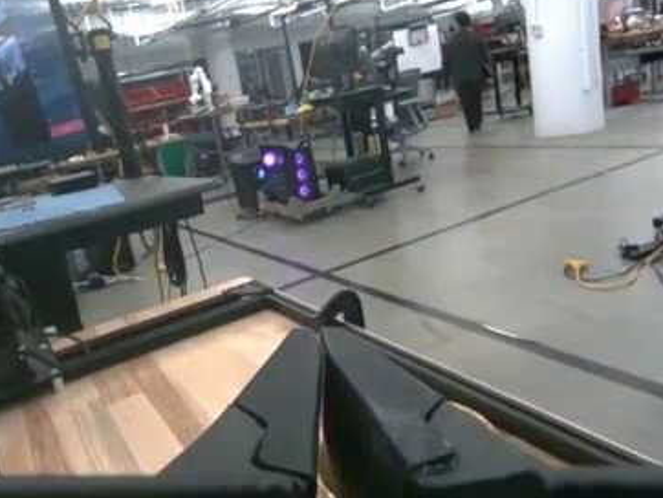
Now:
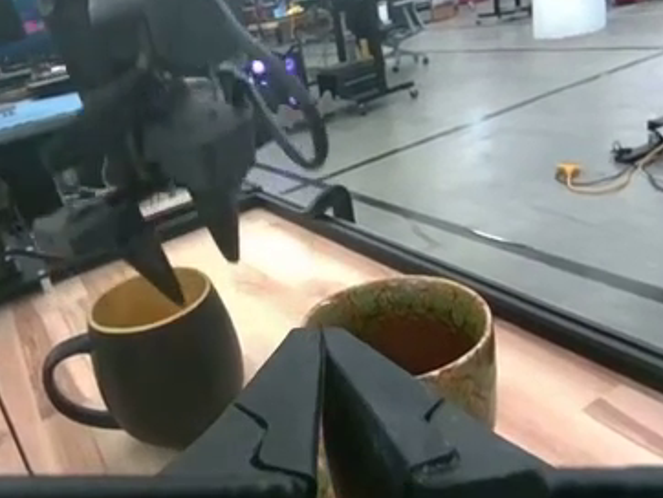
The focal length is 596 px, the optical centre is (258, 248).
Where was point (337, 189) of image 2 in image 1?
[347, 293]
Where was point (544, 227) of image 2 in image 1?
[555, 323]
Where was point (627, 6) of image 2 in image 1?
[623, 107]
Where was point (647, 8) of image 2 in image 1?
[643, 109]
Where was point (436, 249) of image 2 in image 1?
[446, 346]
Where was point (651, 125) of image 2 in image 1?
[656, 222]
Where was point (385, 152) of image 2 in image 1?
[394, 245]
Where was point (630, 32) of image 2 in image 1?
[629, 131]
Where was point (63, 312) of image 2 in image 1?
[73, 414]
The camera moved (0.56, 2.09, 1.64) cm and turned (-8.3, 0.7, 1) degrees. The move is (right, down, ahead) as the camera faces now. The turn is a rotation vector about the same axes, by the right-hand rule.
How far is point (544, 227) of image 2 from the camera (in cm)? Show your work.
Match in image 1: (555, 323)
Lens distortion: small
With the camera's turn undone = (555, 323) rotated by (8.3, -0.7, -1) degrees = (544, 231)
Shift in y = 231 - 227 = 4 px, too small to triangulate
Depth by eye ≈ 264.1 cm
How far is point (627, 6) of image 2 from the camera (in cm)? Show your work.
Match in image 1: (623, 107)
Lens distortion: small
With the camera's turn undone = (623, 107) rotated by (8.3, -0.7, -1) degrees = (627, 7)
Shift in y = 7 - 6 = 1 px, too small to triangulate
Depth by eye ≈ 629.9 cm
